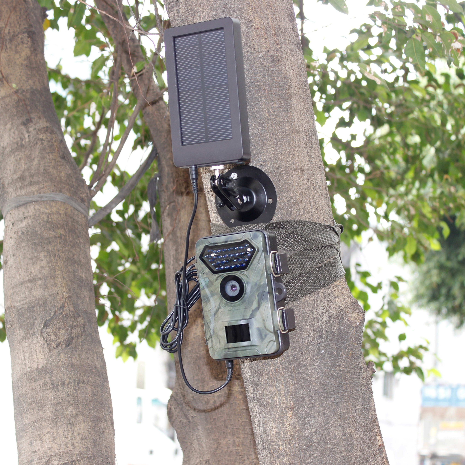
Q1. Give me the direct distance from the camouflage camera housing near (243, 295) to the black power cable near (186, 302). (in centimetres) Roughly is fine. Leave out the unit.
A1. 8

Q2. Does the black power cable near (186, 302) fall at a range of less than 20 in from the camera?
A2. No

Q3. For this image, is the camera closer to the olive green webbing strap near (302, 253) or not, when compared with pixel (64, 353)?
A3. Yes

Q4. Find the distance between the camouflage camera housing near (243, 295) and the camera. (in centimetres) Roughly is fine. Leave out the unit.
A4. 75

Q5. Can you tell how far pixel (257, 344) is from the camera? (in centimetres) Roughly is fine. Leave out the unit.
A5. 75

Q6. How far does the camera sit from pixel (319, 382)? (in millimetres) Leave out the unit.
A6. 781

